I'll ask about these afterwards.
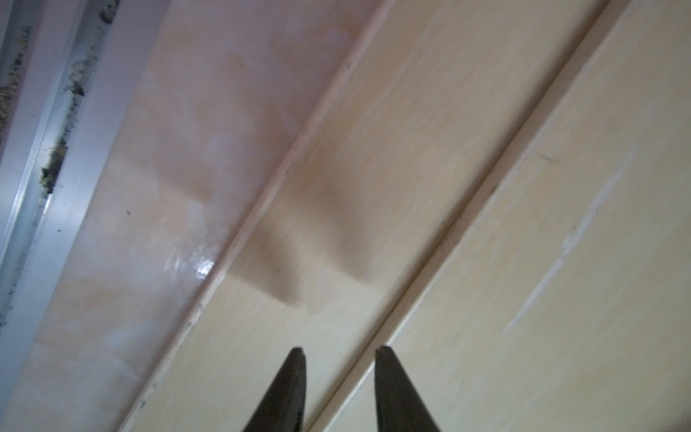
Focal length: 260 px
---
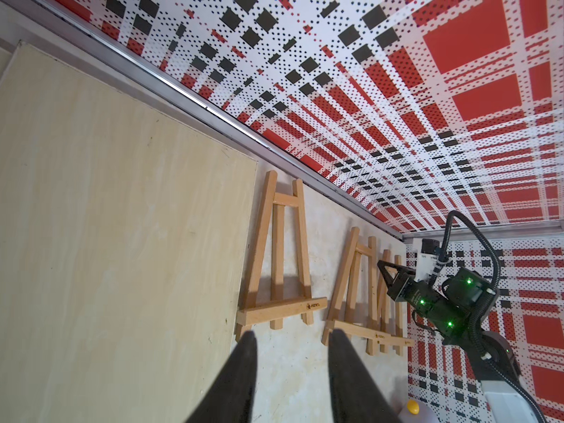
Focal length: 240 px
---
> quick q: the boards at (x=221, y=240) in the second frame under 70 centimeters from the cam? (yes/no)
Yes
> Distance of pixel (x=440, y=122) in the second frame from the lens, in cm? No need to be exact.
About 39 centimeters
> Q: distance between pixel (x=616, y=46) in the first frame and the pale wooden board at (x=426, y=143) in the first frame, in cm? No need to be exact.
About 8 centimeters
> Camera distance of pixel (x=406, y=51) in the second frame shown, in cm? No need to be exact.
About 29 centimeters
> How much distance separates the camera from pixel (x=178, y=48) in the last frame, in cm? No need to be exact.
About 35 centimeters
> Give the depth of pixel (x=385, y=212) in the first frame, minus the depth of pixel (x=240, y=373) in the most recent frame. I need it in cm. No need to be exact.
4 centimeters
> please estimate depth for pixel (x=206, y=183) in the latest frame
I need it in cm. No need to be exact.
About 37 centimeters
